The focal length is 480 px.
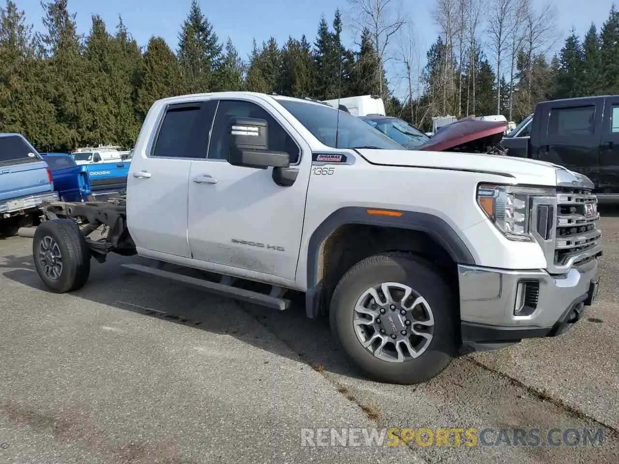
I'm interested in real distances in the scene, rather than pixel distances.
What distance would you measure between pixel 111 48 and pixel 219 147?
1594 inches

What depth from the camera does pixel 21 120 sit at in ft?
103

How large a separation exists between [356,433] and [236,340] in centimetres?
163

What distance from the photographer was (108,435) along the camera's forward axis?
2734 millimetres

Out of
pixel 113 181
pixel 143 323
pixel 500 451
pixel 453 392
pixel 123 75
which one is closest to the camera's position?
pixel 500 451

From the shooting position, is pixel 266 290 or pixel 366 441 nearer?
pixel 366 441

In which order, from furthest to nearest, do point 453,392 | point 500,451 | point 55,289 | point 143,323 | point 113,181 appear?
point 113,181
point 55,289
point 143,323
point 453,392
point 500,451

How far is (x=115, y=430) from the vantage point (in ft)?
9.12

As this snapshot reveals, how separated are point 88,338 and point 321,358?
2042 millimetres

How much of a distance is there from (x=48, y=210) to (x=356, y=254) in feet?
14.5

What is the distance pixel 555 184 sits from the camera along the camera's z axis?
276 cm

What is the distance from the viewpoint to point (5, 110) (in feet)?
99.5

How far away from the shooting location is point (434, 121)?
23.2 metres

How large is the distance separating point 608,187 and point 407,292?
24.4 ft

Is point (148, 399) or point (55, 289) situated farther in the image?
point (55, 289)

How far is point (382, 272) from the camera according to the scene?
3.07 m

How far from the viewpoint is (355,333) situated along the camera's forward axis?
317cm

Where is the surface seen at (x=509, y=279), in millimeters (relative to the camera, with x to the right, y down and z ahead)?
(1100, 259, 2654)

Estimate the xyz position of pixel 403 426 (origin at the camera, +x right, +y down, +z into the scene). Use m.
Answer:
(0.53, 1.11, 2.75)

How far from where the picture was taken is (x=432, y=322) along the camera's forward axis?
9.70 ft

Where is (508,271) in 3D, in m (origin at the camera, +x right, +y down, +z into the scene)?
(1.10, 0.22, 2.66)

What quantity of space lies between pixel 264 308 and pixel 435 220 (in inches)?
97.5

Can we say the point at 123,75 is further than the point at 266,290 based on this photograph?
Yes
